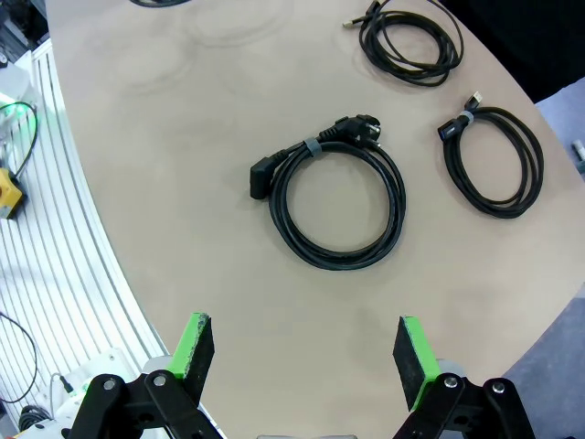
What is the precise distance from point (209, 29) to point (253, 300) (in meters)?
0.382

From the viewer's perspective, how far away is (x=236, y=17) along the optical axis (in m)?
0.418

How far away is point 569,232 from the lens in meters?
0.347

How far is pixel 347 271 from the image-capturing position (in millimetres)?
349

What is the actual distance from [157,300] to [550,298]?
491mm

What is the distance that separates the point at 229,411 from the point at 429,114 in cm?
42.6

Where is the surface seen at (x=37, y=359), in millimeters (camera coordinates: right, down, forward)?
(-505, 265, 476)

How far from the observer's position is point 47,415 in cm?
44.9

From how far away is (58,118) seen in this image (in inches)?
22.40

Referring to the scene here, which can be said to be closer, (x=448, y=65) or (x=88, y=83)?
(x=448, y=65)

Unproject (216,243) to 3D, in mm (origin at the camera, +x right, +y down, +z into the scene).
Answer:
(-85, 19, 358)

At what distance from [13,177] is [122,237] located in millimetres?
442

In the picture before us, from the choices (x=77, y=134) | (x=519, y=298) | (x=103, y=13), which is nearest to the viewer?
(x=519, y=298)

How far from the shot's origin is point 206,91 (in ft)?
1.295

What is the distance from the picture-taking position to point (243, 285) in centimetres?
34.9

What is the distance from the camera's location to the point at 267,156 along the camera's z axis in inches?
13.56

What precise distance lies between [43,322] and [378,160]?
64.8 centimetres

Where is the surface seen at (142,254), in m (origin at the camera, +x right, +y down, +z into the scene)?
(-0.176, 0.033, 0.359)

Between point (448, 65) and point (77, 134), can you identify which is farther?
point (77, 134)

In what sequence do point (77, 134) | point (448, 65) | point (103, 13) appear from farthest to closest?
point (103, 13) → point (77, 134) → point (448, 65)

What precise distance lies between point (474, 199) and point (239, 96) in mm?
312

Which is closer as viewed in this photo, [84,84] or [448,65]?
[448,65]

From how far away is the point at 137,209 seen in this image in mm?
369
